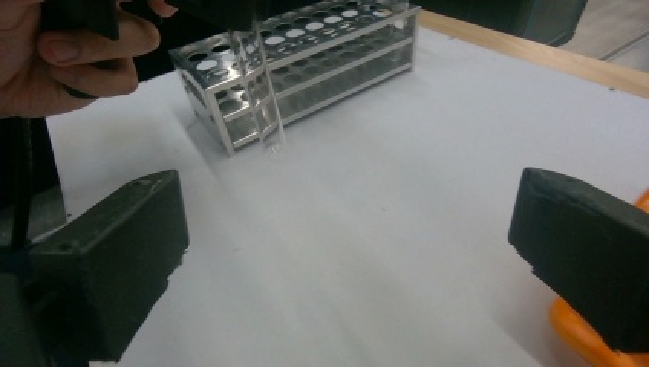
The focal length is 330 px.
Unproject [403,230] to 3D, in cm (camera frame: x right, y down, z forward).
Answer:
(5.7, 3.4, 24.0)

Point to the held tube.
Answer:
[264,103]

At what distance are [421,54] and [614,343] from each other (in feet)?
1.386

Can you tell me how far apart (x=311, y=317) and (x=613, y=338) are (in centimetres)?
16.0

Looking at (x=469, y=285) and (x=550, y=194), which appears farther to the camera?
(x=469, y=285)

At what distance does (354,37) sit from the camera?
12.77 inches

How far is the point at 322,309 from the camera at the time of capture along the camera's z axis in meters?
0.204

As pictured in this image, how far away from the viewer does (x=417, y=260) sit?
22.2cm

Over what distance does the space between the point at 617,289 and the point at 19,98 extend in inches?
11.36

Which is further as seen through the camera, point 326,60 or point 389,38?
point 389,38

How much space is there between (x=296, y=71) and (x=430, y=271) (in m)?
0.222

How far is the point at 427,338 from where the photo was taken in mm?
186

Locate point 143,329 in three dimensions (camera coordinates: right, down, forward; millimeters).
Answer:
(-113, 91, 206)

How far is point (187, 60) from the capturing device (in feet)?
1.016

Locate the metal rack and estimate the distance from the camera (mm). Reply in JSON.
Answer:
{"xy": [306, 64], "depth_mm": 330}

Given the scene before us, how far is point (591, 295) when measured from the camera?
6.7 centimetres

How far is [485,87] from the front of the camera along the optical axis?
360mm

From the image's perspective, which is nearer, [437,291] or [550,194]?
[550,194]

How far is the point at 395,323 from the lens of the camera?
0.194 m
